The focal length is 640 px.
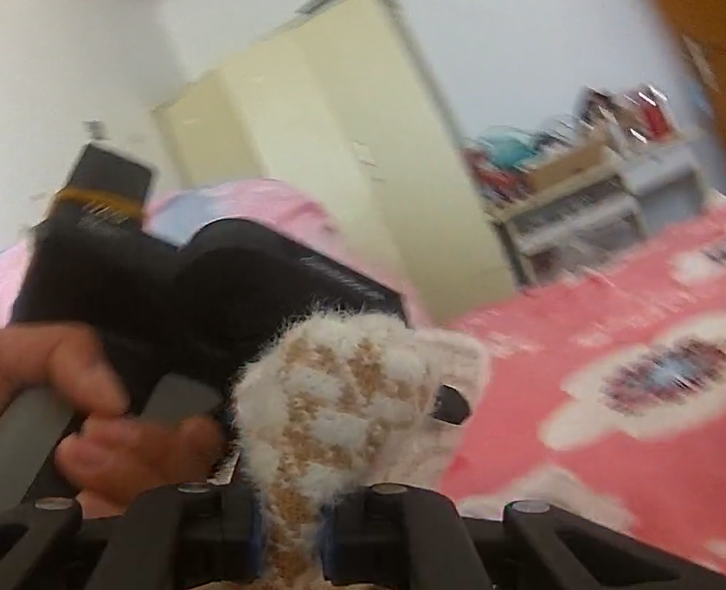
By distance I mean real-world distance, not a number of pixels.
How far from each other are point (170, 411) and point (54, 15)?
2668 mm

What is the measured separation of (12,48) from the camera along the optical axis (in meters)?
2.000

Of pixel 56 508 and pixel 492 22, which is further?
pixel 492 22

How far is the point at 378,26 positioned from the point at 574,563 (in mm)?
2515

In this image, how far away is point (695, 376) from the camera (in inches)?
20.89

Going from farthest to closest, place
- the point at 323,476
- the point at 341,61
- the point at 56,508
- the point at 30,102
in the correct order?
the point at 341,61, the point at 30,102, the point at 323,476, the point at 56,508

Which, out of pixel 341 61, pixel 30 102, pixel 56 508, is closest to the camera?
pixel 56 508

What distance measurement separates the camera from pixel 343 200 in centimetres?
245.2

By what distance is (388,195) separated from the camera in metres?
2.429

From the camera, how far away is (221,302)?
21.4cm

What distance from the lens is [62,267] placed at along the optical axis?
0.206 m

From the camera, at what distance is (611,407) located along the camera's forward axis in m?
0.570

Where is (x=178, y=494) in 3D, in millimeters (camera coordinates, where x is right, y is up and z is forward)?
(-27, -29, 89)

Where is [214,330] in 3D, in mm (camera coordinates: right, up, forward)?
(-51, -12, 218)

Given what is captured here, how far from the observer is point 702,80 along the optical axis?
2.067 meters

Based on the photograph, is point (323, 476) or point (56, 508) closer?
point (56, 508)

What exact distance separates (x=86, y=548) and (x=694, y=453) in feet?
1.417

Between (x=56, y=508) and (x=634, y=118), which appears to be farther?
(x=634, y=118)

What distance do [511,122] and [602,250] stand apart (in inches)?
31.41

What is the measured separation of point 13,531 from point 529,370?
790mm

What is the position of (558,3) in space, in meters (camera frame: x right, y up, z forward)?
(0.863, 1.245, 2.487)

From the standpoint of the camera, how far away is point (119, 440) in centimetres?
17.9

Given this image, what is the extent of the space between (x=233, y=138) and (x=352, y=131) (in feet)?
1.637
